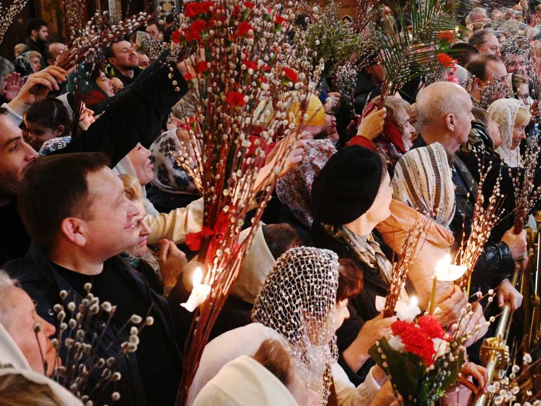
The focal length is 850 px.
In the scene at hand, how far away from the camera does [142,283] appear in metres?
2.33

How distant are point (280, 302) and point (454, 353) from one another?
48cm

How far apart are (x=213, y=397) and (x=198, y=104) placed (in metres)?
0.75

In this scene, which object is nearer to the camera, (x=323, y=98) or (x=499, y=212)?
(x=499, y=212)

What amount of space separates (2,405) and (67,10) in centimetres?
847

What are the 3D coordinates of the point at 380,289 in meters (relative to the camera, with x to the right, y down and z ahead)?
(0.37, 0.29, 2.87)

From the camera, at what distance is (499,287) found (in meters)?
3.44

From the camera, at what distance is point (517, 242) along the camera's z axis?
3.50 meters

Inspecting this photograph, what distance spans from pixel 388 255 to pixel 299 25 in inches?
166

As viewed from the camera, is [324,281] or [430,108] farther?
[430,108]

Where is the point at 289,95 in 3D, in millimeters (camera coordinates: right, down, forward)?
(46, -264, 2098)

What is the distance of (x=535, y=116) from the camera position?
212 inches

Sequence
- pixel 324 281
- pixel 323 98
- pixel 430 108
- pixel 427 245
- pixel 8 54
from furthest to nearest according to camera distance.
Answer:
pixel 8 54, pixel 323 98, pixel 430 108, pixel 427 245, pixel 324 281

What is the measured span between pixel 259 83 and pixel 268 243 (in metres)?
0.70

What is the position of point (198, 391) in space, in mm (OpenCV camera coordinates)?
(-152, 405, 1904)

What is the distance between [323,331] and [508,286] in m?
1.65

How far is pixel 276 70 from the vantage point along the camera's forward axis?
2012mm

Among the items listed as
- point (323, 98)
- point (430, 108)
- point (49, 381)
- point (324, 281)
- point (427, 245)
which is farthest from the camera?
point (323, 98)

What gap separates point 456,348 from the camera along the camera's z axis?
2.16 m

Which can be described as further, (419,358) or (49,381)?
(419,358)

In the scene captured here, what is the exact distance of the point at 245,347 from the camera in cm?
190

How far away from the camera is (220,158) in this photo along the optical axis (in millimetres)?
1946

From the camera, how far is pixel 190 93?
2.26 meters
